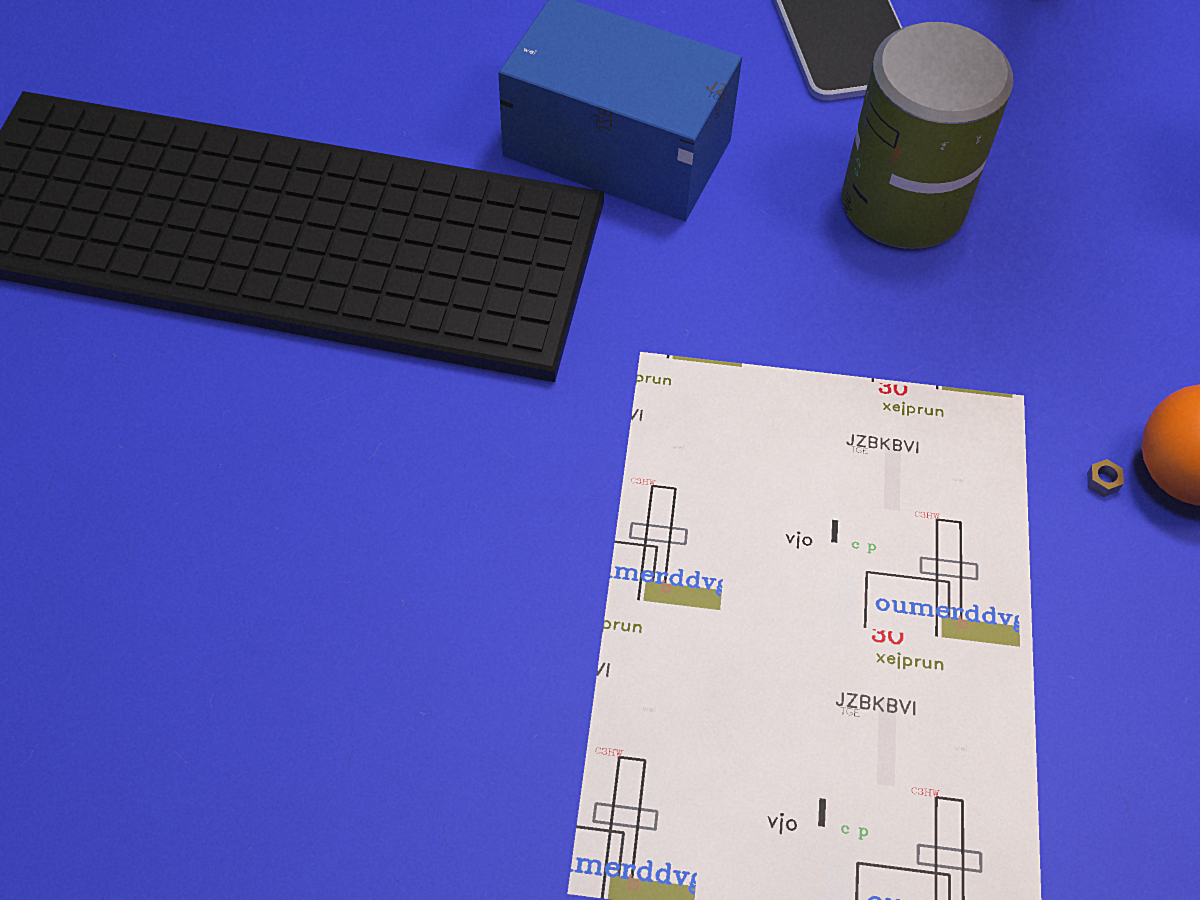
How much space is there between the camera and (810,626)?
715mm

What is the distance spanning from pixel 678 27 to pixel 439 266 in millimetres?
254

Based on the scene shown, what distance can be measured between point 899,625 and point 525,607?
185 mm

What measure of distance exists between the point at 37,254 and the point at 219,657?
0.266m

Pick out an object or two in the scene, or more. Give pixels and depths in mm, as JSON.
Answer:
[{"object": "box", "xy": [618, 106], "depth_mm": 801}, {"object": "keyboard", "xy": [293, 234], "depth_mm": 815}]

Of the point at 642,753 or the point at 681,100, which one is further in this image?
the point at 681,100

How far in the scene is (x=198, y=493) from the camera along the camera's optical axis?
747 millimetres

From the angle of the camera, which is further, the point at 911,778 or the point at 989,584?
the point at 989,584

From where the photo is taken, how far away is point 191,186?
0.832m

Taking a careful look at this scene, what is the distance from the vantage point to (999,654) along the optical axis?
70.9 centimetres

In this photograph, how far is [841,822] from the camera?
66.4 cm

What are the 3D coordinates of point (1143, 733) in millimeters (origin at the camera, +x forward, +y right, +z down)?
(690, 258, 135)

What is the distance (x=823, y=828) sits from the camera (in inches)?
26.09

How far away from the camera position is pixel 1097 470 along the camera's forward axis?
2.480 feet

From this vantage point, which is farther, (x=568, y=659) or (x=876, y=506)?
(x=876, y=506)

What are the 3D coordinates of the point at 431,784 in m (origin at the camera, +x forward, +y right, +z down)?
(0.670, -0.078, 0.154)

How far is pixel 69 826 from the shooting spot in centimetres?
65.6

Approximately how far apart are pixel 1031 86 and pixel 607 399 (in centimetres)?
35.9
